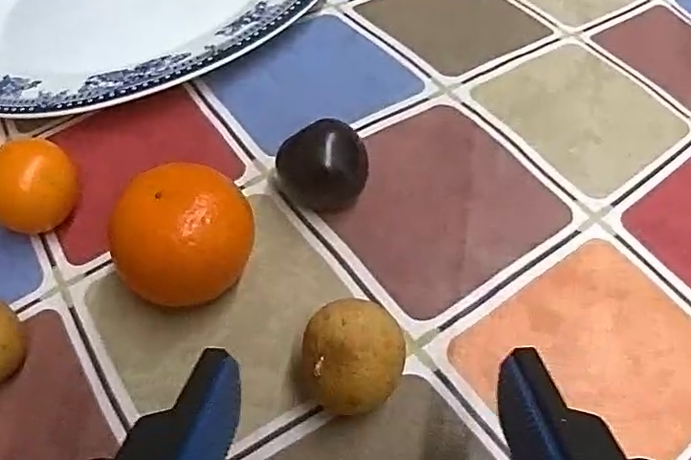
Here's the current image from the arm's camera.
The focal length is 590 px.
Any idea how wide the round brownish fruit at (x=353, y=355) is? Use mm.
Approximately 25 mm
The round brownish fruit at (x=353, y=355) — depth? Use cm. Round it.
Approximately 13 cm
